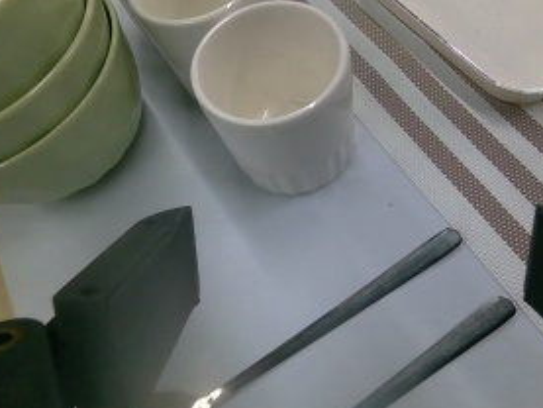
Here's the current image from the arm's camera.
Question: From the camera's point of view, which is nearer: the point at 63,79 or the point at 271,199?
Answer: The point at 63,79.

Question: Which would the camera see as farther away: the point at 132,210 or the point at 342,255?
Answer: The point at 132,210.

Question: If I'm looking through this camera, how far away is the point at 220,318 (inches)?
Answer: 8 inches.

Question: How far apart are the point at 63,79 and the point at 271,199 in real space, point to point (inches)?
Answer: 4 inches.

